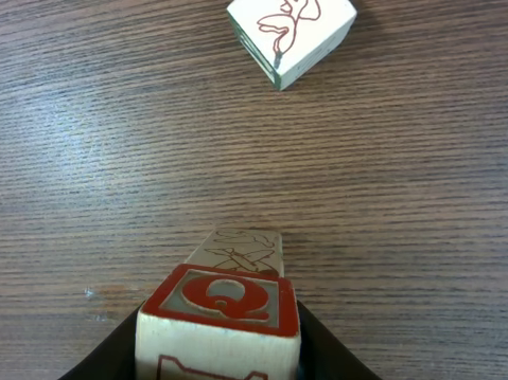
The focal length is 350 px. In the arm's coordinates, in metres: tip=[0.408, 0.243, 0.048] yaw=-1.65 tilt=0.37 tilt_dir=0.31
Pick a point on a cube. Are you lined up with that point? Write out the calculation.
Cube: pixel (217, 318)
Going straight down, the gripper lands at: (221, 315)
Offset right in the image ~ 0.003 m
Offset up in the image ~ 0.012 m
Image right, in the arm's axes = (cos(yaw), sin(yaw)) = (cos(-1.65), sin(-1.65)) = (-0.079, -0.997)
Image up, in the arm's axes = (-sin(yaw), cos(yaw)) = (0.997, -0.079)
Move = offset right * image right + offset up * image up = 0.003 * (-0.079, -0.997) + 0.012 * (0.997, -0.079) = (0.012, -0.004) m
Target = tip + move = (0.408, 0.243) + (0.012, -0.004) = (0.420, 0.239) m
Length of the move = sqrt(0.012**2 + (-0.004)**2) = 0.013 m
Lined up (within 0.02 m)? 0.013 < 0.02, so yes
